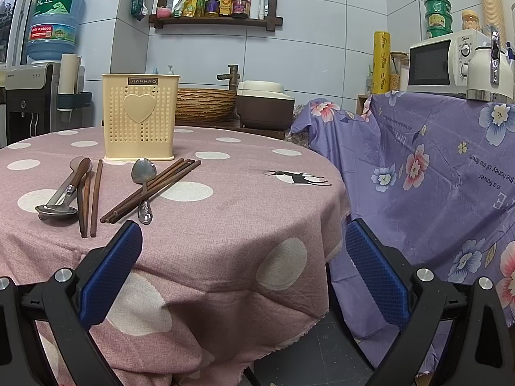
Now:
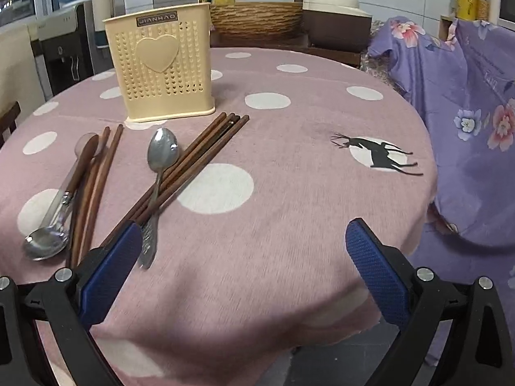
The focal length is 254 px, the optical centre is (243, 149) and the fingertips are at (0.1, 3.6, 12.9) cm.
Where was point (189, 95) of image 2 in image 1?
[157, 143]
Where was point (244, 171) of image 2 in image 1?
[204, 185]
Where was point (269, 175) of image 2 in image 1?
[221, 187]
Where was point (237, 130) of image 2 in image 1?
[194, 167]
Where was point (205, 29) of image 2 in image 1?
[175, 96]
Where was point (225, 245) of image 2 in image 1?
[201, 213]
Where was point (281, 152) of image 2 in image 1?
[228, 178]
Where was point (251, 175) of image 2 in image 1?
[210, 186]
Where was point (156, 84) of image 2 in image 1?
[133, 132]
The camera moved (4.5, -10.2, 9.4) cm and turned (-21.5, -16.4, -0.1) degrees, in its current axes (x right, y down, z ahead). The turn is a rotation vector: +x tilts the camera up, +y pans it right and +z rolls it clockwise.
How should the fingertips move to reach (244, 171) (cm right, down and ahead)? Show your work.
In image 1: (204, 185)
Lens distortion: small
With the camera's turn undone = (204, 185) rotated by (21.5, 16.4, 0.1) degrees = (278, 88)
Disparity in y = 88 − 171 = -83 px
Pixels from centre = 88 − 149 = -61 px
Depth = (focal length × move down − pixels from centre × move ahead) ÷ disparity = (254 × (-10.2) − (-61) × 9.4) ÷ (-83) = (-2590.8 − (-573.4)) ÷ (-83) = -2017.4 ÷ (-83) = 24.3 cm
Right of the camera = (x − centre x) × depth ÷ focal length = (244 − 243) × 24.3 ÷ 254 = 0.1 cm
Down from the camera = (y − centre y) × depth ÷ focal length = (171 − 149) × 24.3 ÷ 254 = 2.1 cm
From the fingertips = (right, down, depth) − fingertips = (0.1, 2.1, 24.3) − (0.1, 3.6, 12.9) = (0.0, -1.5, 11.4) cm
Between the fingers? no
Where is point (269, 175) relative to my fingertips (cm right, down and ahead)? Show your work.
In image 1: (221, 187)
Lens distortion: small
With the camera's turn undone = (221, 187) rotated by (21.5, 16.4, 0.1) degrees = (296, 90)
Disparity in y = 90 − 175 = -85 px
Pixels from centre = 90 − 149 = -59 px
Depth = (focal length × move down − pixels from centre × move ahead) ÷ disparity = (254 × (-10.2) − (-59) × 9.4) ÷ (-85) = (-2590.8 − (-554.6)) ÷ (-85) = -2036.2 ÷ (-85) = 24.0 cm
Right of the camera = (x − centre x) × depth ÷ focal length = (269 − 243) × 24.0 ÷ 254 = 2.5 cm
Down from the camera = (y − centre y) × depth ÷ focal length = (175 − 149) × 24.0 ÷ 254 = 2.5 cm
From the fingertips = (right, down, depth) − fingertips = (2.5, 2.5, 24.0) − (0.1, 3.6, 12.9) = (2.4, -1.1, 11.1) cm
Between the fingers? no
